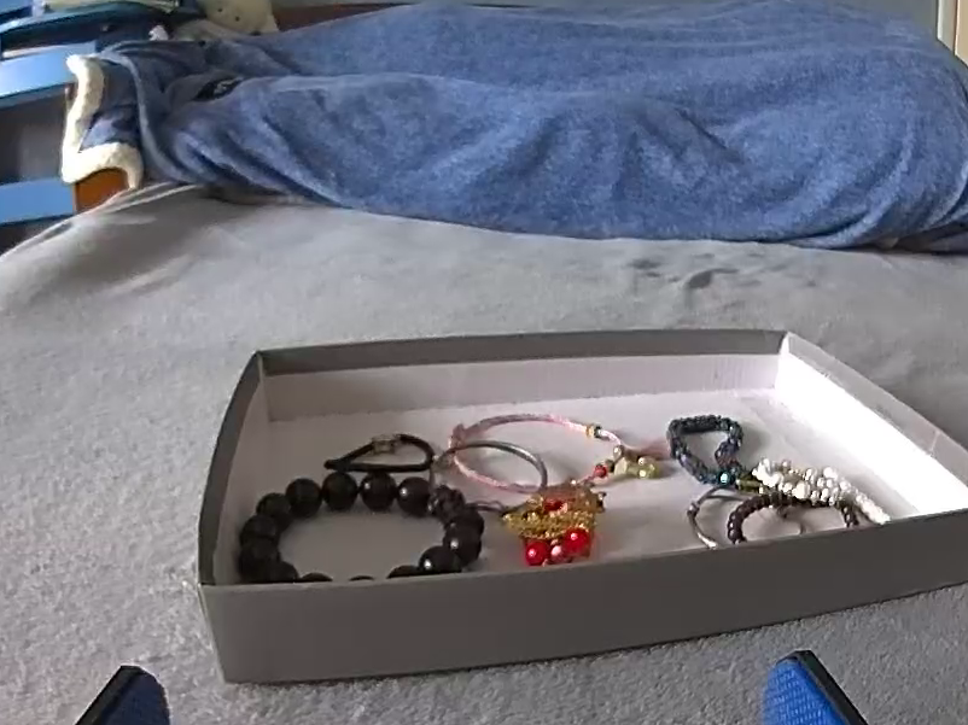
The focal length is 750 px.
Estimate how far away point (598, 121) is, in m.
0.885
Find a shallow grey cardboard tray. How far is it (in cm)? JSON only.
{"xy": [605, 603], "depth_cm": 20.7}
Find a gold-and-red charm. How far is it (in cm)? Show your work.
Location: (559, 521)
Endpoints: (516, 534), (596, 518)
Span in pixels = sqrt((596 - 516)**2 + (534 - 518)**2) = 82 px
Real span ~ 2.9 cm
Depth = focal length * real span / span in pixels = 750 * 2.9 / 82 = 26.5 cm
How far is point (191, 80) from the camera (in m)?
0.920
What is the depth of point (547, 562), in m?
0.253
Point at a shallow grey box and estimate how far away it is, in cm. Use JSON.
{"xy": [303, 408], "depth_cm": 36.0}
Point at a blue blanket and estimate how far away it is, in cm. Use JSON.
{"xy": [767, 118], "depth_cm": 90.9}
